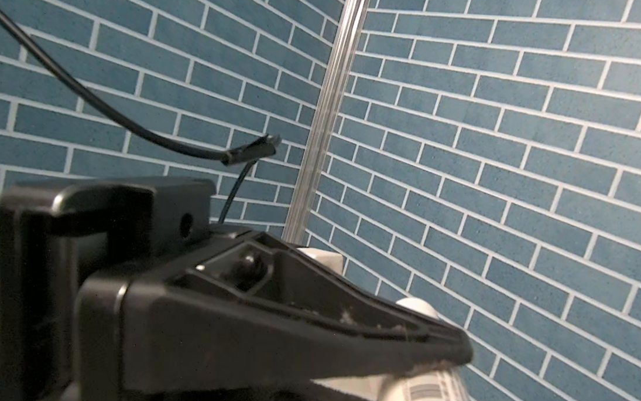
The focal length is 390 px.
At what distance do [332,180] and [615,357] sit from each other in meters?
0.581

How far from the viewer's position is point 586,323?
45.3cm

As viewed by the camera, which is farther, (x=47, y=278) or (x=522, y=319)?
(x=522, y=319)

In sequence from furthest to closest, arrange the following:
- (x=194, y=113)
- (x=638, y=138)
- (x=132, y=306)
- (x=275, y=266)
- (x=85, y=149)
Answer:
(x=194, y=113), (x=85, y=149), (x=638, y=138), (x=275, y=266), (x=132, y=306)

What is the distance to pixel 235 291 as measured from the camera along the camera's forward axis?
9.6 centimetres

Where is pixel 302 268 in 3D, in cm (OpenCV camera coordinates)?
(-0.5, 2.1, 13.3)

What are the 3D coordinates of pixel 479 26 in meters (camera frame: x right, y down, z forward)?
(0.264, -0.269, 0.623)

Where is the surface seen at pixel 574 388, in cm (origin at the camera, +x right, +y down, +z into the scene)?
(32.9, 23.0, 45.5)

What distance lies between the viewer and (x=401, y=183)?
71.0cm

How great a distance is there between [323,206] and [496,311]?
1.399 feet

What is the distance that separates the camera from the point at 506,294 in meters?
0.540

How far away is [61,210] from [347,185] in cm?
73.3

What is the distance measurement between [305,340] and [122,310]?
0.037 m

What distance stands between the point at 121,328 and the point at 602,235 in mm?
540

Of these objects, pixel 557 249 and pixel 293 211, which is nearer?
pixel 557 249

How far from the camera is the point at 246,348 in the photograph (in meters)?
0.090

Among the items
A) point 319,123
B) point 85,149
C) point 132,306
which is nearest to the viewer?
point 132,306

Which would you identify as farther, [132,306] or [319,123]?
[319,123]

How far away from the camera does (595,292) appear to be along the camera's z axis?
0.449 m

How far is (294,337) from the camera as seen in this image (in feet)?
0.300

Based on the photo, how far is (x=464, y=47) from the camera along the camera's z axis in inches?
25.21

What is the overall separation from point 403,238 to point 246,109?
362 millimetres

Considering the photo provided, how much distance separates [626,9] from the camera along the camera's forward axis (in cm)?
45.7
